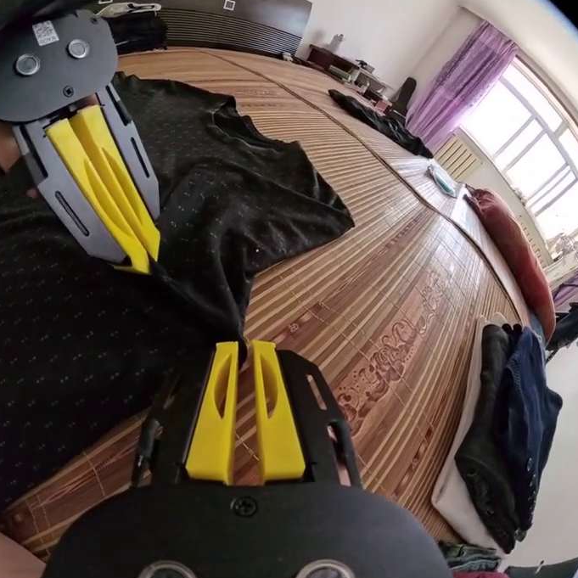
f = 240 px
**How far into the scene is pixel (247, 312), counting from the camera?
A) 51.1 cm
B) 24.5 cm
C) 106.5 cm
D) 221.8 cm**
B

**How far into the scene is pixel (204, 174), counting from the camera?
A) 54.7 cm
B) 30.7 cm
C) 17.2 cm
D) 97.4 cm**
B

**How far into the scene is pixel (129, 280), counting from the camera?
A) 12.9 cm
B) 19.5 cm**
B

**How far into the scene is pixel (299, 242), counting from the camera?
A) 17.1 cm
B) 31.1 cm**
B

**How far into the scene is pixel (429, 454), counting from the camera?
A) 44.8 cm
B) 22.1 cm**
B

